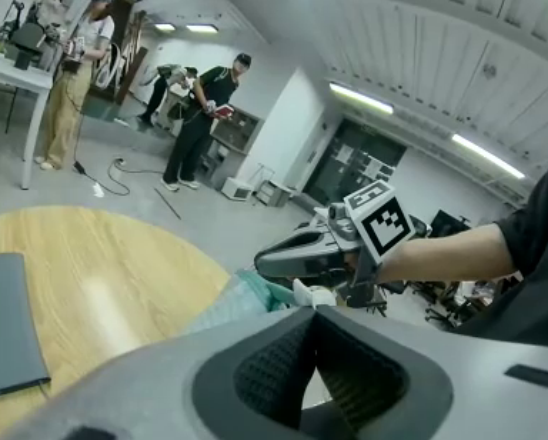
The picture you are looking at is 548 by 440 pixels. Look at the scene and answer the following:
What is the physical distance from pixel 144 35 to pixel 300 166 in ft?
18.84

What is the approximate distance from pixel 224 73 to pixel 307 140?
2.44m

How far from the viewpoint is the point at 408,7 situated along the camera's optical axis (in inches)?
44.16

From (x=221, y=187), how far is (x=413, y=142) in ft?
12.46

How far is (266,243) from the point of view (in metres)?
2.74

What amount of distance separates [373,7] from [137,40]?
5.27 m

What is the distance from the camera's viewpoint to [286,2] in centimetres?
213.0

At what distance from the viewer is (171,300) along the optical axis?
405mm

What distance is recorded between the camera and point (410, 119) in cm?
321.1

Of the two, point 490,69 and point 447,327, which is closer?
point 490,69

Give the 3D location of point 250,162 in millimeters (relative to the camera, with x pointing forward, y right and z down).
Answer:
(3603, -415, -976)

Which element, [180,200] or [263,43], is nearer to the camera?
[180,200]

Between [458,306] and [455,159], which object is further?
[455,159]

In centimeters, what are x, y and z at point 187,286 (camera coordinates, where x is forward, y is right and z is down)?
(46.3, -19.0, 14.5)

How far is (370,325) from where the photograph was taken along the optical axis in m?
0.08

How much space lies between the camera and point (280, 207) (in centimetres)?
441.6

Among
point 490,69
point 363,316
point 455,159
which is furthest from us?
point 455,159

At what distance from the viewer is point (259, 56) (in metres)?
3.33

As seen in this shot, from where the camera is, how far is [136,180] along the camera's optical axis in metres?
2.38

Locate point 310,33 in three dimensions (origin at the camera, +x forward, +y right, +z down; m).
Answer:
(2.627, 0.464, -2.902)

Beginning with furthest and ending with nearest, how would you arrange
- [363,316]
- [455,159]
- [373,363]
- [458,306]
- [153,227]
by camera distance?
[455,159]
[458,306]
[153,227]
[363,316]
[373,363]

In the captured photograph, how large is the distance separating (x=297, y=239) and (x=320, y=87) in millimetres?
4313

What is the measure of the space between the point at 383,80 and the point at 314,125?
1682 millimetres
